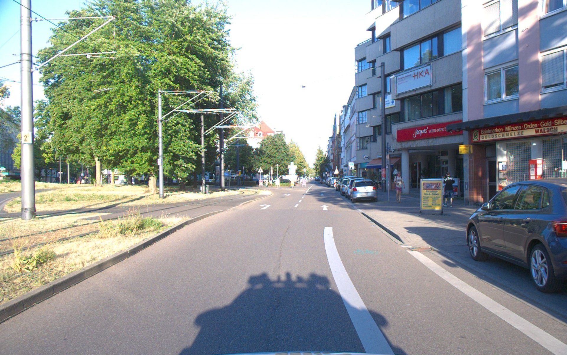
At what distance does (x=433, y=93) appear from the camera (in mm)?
38188

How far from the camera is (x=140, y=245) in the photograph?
10021 mm

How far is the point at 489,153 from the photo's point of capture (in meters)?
23.8

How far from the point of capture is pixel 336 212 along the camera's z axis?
22.3 metres

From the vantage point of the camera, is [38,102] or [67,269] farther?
[38,102]

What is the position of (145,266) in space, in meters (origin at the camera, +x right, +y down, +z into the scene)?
(-2.46, 1.50, 8.22)

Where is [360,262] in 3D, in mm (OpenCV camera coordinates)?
(1358, 1571, 8986)

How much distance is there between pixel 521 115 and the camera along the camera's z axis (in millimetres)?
19234

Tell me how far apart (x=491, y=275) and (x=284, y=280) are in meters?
3.33

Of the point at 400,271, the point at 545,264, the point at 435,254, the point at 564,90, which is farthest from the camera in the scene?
the point at 564,90

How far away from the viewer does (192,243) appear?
11.2m

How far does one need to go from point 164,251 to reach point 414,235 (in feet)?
20.9

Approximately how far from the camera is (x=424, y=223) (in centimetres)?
1637

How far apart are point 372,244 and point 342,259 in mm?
2420

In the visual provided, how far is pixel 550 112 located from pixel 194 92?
26998 mm

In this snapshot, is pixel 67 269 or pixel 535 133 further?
pixel 535 133

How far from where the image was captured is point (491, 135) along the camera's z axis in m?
22.3

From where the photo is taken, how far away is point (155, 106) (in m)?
34.6

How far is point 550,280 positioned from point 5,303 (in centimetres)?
677

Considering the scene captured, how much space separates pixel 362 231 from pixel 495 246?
20.2 feet

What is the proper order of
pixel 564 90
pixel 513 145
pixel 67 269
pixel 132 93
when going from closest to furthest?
pixel 67 269 → pixel 564 90 → pixel 513 145 → pixel 132 93

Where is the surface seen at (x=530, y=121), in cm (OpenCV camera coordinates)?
(1037, -216, 2037)

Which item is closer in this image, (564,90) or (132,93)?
(564,90)
